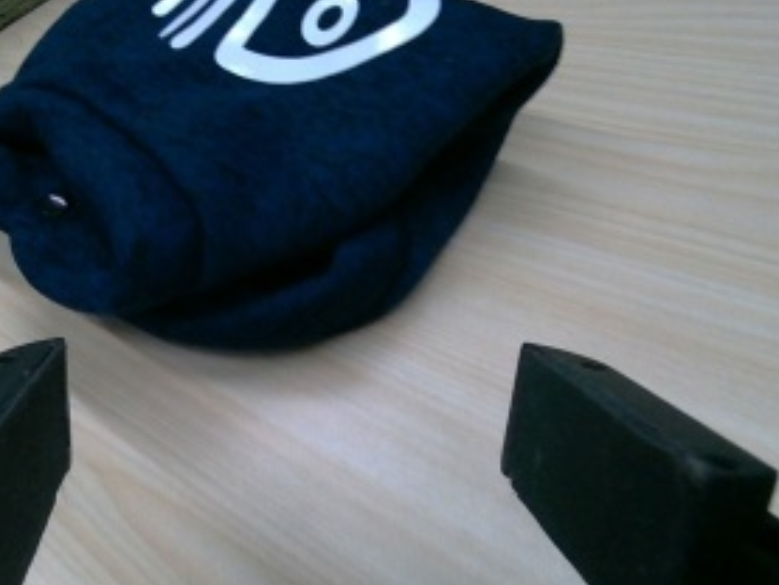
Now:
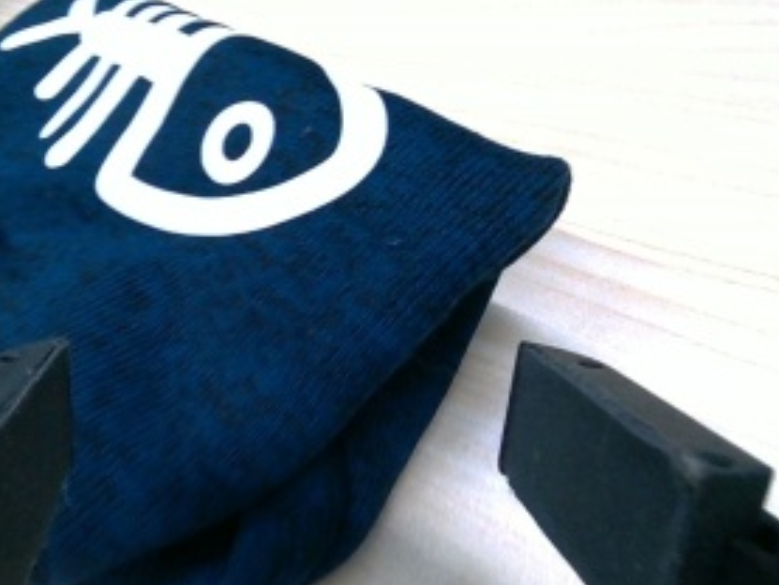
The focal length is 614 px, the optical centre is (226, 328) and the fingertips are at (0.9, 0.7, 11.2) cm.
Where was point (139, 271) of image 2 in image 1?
[252, 104]
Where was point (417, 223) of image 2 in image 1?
[464, 49]
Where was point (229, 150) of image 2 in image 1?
[323, 24]
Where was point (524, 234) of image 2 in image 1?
[537, 57]
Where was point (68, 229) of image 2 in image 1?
[188, 90]
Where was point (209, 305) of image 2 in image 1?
[310, 117]
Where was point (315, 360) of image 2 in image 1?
[394, 130]
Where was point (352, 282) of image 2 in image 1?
[420, 85]
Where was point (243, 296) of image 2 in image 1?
[337, 107]
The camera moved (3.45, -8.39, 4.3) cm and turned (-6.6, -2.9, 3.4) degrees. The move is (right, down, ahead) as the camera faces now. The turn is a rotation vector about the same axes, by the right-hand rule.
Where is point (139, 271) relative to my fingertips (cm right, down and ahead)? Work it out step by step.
In image 1: (252, 104)
Lens distortion: small
With the camera's turn undone = (252, 104) rotated by (6.6, 2.9, -3.4) degrees = (269, 17)
Parallax in y = 17 - 271 = -254 px
Pixels from centre = 17 - 328 = -311 px
Depth = (focal length * move down - pixels from centre * move ahead) / parallax = (614 * (-8.39) - (-311) * 4.3) / (-254) = (-5151.46 - (-1337.3)) / (-254) = -3814.16 / (-254) = 15.0 cm
Right of the camera = (x - centre x) * depth / focal length = (139 - 226) * 15.0 / 614 = -2.1 cm
Down from the camera = (y - centre y) * depth / focal length = (271 - 328) * 15.0 / 614 = -1.4 cm
From the fingertips = (right, down, depth) - fingertips = (-2.1, -1.4, 15.0) - (0.9, 0.7, 11.2) = (-3.0, -2.1, 3.8) cm
Is that point where the fingertips would close? no
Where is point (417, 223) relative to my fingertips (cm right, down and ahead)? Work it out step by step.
In image 1: (464, 49)
Lens distortion: small
With the camera's turn undone = (464, 49) rotated by (6.6, 2.9, -3.4) degrees = (497, -65)
Parallax in y = -65 - 223 = -288 px
Pixels from centre = -65 - 328 = -393 px
Depth = (focal length * move down - pixels from centre * move ahead) / parallax = (614 * (-8.39) - (-393) * 4.3) / (-288) = (-5151.46 - (-1689.9)) / (-288) = -3461.56 / (-288) = 12.0 cm
Right of the camera = (x - centre x) * depth / focal length = (417 - 226) * 12.0 / 614 = 3.7 cm
Down from the camera = (y - centre y) * depth / focal length = (223 - 328) * 12.0 / 614 = -2.1 cm
From the fingertips = (right, down, depth) - fingertips = (3.7, -2.1, 12.0) - (0.9, 0.7, 11.2) = (2.8, -2.8, 0.8) cm
Is that point where the fingertips would close? no
